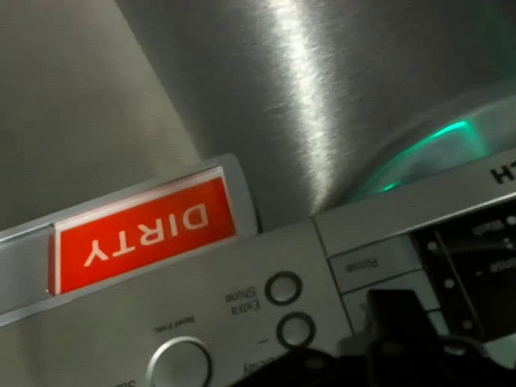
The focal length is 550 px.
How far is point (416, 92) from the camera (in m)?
0.250
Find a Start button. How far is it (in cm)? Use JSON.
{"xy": [179, 369], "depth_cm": 18.6}
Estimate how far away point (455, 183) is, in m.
0.197
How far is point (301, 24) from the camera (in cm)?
30.0
